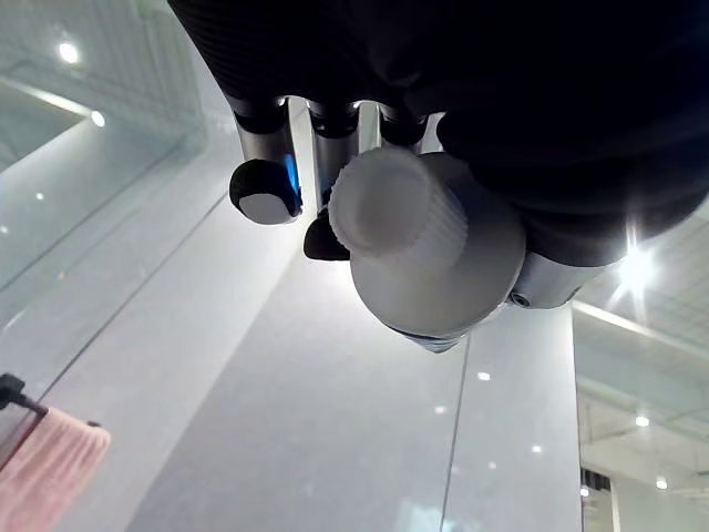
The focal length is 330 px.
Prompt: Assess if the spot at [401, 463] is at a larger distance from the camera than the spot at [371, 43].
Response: yes

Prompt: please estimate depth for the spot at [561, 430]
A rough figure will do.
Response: The camera is 43 inches from the spot at [561, 430].

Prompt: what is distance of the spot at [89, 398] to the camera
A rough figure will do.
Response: Somewhere near 28 inches.

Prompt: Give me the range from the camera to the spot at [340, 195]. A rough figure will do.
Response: Roughly 3 inches from the viewpoint.

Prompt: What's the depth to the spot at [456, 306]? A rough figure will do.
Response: Maybe 3 inches.

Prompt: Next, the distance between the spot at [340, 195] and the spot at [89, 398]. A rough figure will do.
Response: roughly 36 inches

